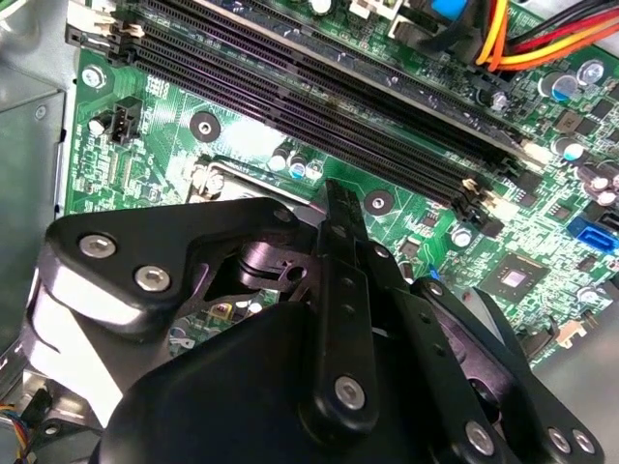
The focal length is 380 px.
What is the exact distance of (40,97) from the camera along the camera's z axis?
0.462 feet

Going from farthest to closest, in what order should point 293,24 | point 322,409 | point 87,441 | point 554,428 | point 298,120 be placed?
1. point 87,441
2. point 298,120
3. point 293,24
4. point 554,428
5. point 322,409

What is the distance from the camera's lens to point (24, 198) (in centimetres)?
15.5

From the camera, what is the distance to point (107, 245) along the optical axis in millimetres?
72

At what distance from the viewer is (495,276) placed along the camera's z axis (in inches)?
6.66

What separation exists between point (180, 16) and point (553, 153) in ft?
0.452

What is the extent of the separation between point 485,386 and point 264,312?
2.51 inches

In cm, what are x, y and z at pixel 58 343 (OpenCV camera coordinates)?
(-4.7, 2.1, 7.1)

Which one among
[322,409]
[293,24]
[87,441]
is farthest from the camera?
[87,441]

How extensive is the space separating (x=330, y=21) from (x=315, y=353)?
105 millimetres

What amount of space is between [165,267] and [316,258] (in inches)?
1.68

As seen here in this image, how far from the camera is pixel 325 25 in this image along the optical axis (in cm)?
12.4

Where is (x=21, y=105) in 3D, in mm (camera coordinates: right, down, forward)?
(-100, -43, 132)

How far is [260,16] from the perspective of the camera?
10.8cm

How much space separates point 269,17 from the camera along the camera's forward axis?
4.33 inches

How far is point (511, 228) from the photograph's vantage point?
0.158 m

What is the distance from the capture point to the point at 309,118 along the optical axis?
13.7 cm

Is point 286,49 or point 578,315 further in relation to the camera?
point 578,315

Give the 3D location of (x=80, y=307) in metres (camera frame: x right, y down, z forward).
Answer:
(-0.040, 0.014, 0.067)

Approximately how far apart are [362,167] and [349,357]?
92 mm

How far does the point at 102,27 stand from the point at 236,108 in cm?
4.7

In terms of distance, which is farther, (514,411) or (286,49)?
(286,49)

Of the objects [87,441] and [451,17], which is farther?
[87,441]
